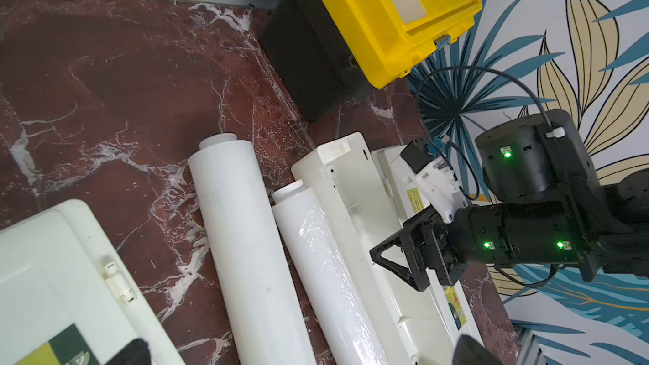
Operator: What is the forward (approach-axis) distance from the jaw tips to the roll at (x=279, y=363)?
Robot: ~10.6 centimetres
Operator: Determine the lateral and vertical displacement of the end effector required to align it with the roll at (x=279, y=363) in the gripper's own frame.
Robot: Left: 1.9 centimetres / down: 16.8 centimetres
